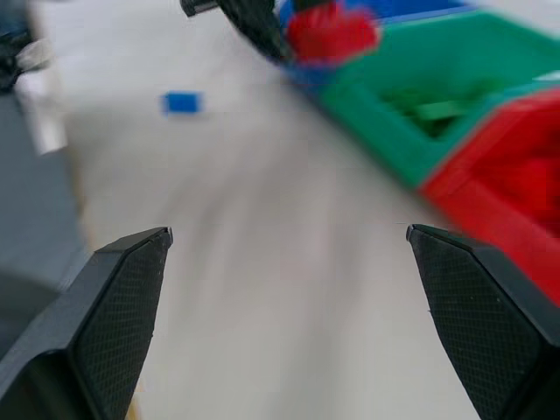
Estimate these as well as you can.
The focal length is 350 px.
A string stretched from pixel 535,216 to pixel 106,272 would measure 0.227 m.
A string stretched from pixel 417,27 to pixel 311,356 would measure 0.263 m.
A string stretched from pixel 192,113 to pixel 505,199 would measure 0.253 m.
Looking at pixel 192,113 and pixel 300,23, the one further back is pixel 192,113.
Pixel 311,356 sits 0.172 m from the camera.
